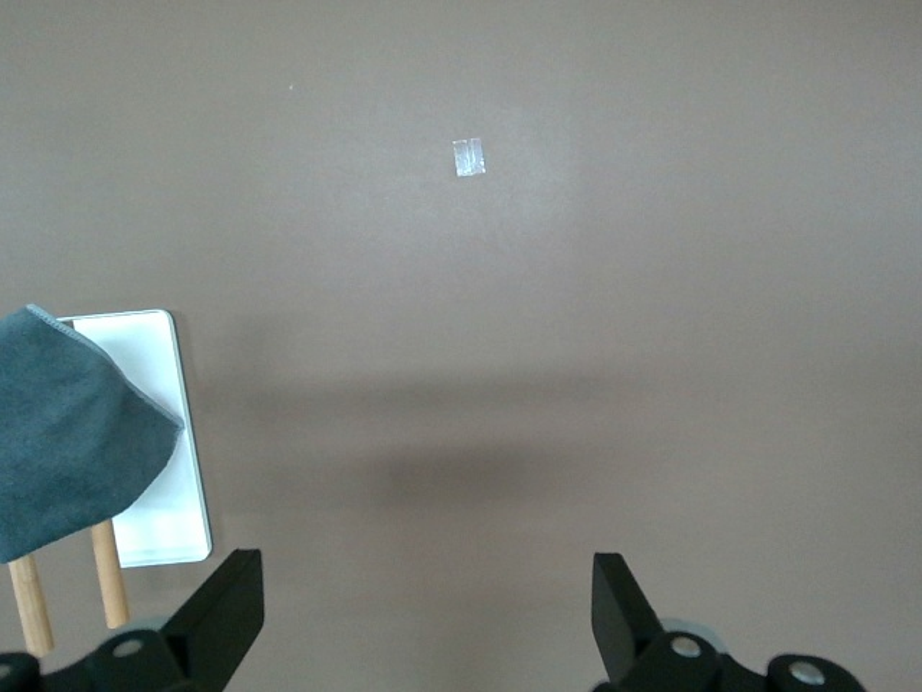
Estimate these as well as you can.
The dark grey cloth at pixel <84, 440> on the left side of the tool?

yes

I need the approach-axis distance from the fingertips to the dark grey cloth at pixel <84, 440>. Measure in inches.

9 inches from the fingertips.

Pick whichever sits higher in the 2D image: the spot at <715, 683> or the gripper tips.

The gripper tips are higher in the 2D image.

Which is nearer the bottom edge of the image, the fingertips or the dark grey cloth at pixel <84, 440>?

The fingertips are closer to the bottom edge than the dark grey cloth at pixel <84, 440>.

